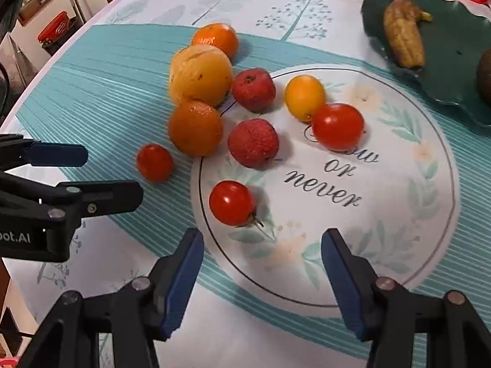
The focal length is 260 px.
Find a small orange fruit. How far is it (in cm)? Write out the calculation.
Location: (194, 124)
Endpoints: (182, 151), (209, 105)
Size in the image = √((209 − 182)² + (151 − 105)²) = 53 px
Real size ≈ 3.7 cm
Depth = focal length × real size ÷ size in the image = 260 × 3.7 ÷ 53 = 18.2 cm
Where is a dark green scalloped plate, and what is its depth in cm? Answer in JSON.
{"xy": [455, 39], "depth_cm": 21.6}
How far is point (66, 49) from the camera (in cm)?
34.4
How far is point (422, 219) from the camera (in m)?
0.15
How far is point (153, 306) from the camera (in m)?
0.06
